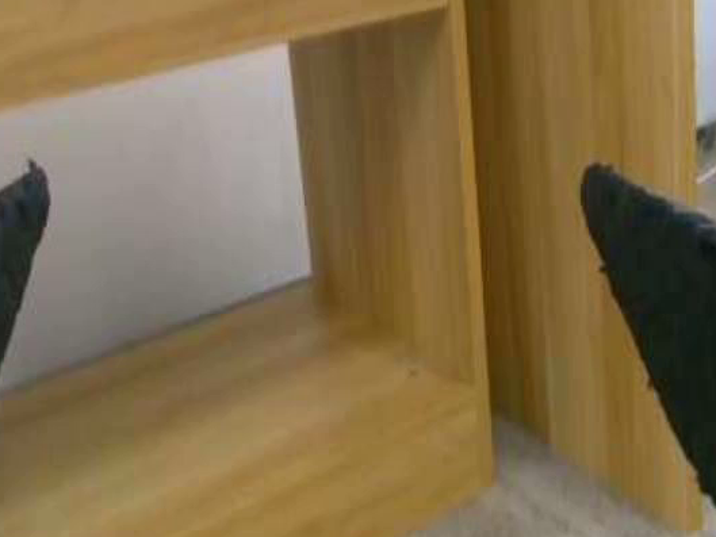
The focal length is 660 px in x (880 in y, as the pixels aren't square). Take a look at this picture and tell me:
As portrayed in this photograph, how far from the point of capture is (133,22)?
0.431m

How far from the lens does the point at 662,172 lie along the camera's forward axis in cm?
57.6

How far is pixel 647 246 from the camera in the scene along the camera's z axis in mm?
111

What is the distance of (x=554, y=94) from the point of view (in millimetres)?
649

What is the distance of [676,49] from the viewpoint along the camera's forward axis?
564 mm

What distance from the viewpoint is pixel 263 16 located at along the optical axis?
48.6 centimetres

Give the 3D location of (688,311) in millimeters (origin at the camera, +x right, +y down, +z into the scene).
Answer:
(47, 4, 103)

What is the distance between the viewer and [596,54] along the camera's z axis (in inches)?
23.51

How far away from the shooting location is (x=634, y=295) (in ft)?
0.381

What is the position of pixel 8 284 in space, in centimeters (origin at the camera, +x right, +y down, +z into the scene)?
(-5.8, 0.2, 10.3)

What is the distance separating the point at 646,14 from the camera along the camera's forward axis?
556mm
